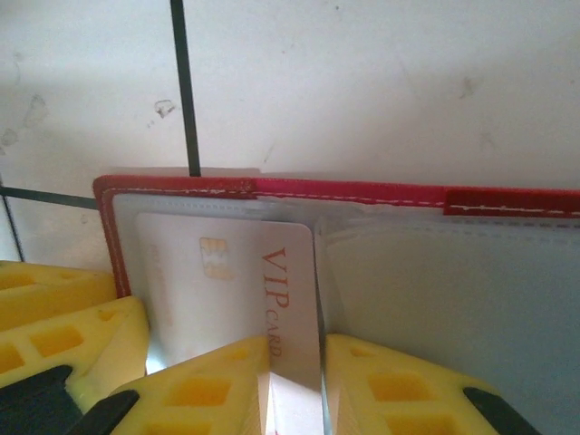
### Roughly how far is the spot at <370, 229> from the spot at <298, 195> in the actual scene? Answer in a sentence.
The spot at <370, 229> and the spot at <298, 195> sit about 1.8 centimeters from each other.

### What's the distance from my viewpoint to the spot at <23, 287>? Answer in a sentence.
The scene depth at the spot at <23, 287> is 10.3 centimeters.

### Camera distance of the spot at <271, 16>? Answer in a sentence.
Seen from the camera, the spot at <271, 16> lies at a depth of 7.4 centimeters.

### I'm wondering how far the spot at <441, 238> is from the spot at <23, 287>. Answer in a sentence.
Measured point to point, the spot at <23, 287> and the spot at <441, 238> are 11.4 centimeters apart.

